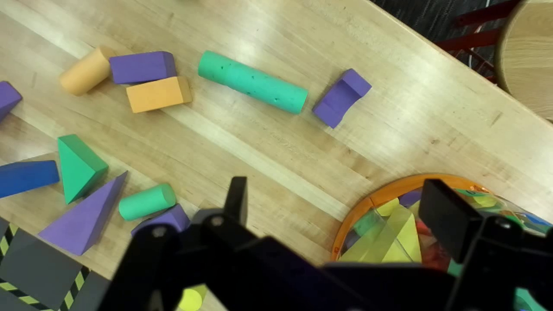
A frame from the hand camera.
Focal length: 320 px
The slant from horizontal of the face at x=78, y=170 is 3 degrees.
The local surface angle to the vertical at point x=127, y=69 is 89 degrees.
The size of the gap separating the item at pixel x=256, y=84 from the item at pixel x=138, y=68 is 3.6 cm.
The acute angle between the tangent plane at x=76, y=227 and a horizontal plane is 1 degree.
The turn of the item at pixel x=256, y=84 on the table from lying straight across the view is 22 degrees.
